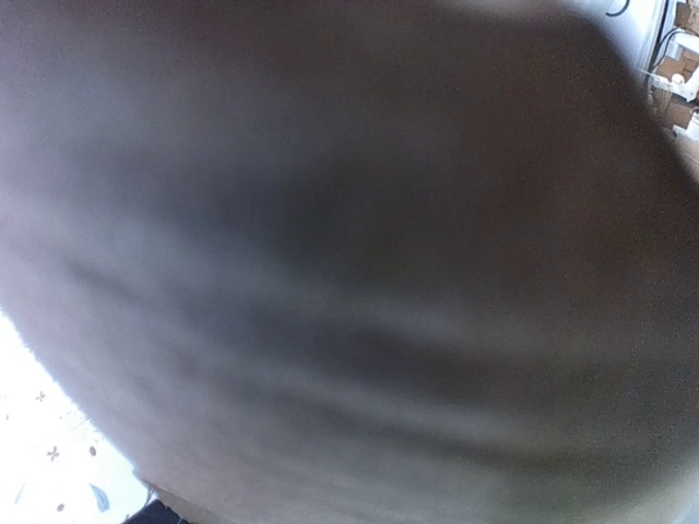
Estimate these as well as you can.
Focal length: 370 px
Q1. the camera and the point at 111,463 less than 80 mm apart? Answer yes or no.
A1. no

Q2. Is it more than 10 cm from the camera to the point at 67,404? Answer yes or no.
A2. yes

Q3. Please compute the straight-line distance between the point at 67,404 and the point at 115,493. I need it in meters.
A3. Measured point to point, the point at 67,404 and the point at 115,493 are 0.086 m apart.

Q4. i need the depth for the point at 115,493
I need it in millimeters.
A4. From the lens, the point at 115,493 is about 174 mm away.

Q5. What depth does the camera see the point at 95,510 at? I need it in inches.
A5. The range from the camera to the point at 95,510 is 6.4 in.

